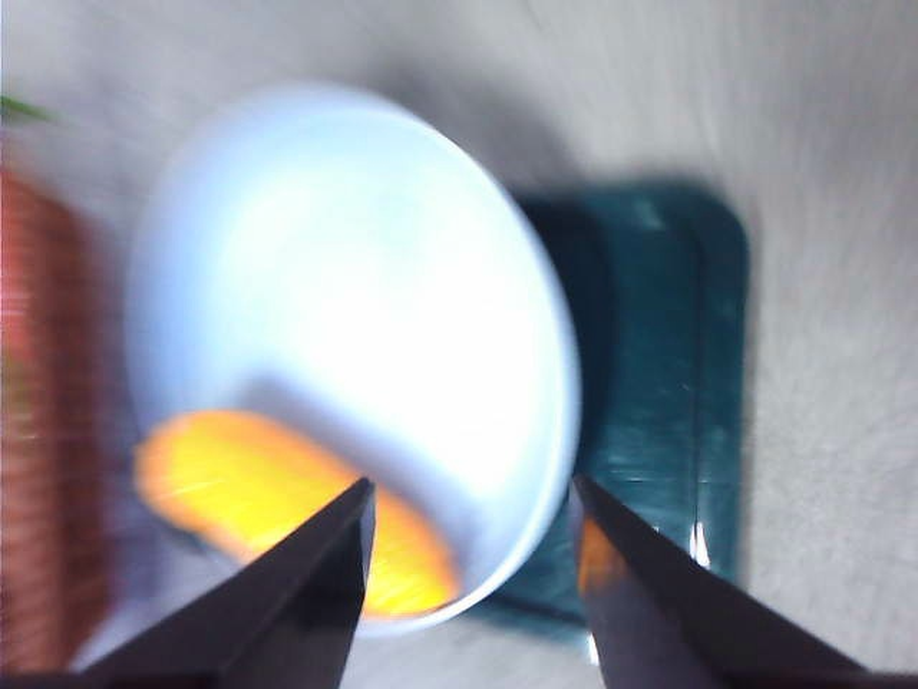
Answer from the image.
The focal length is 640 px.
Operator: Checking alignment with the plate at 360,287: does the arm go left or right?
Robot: It's left for the plate at 360,287.
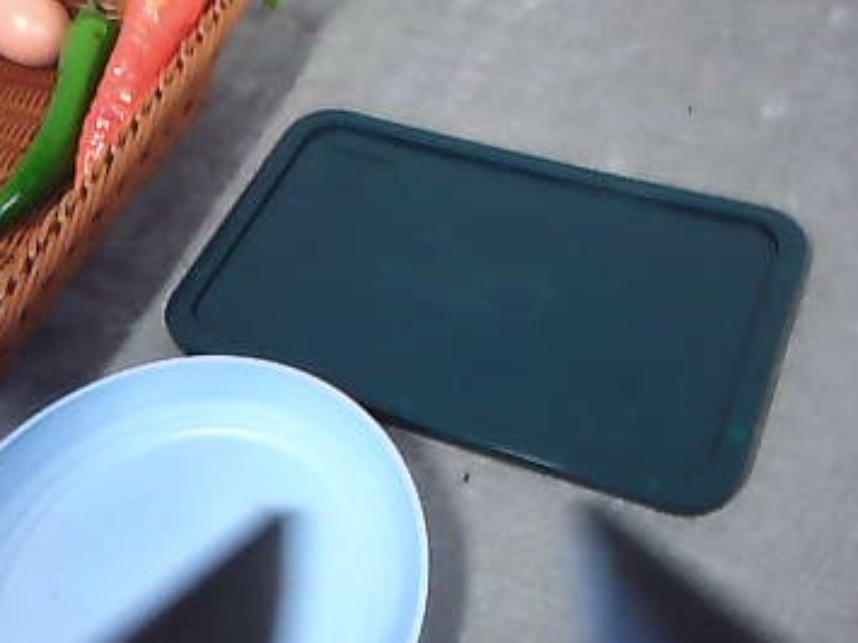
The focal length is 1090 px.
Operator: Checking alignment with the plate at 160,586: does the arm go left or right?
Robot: It's left for the plate at 160,586.
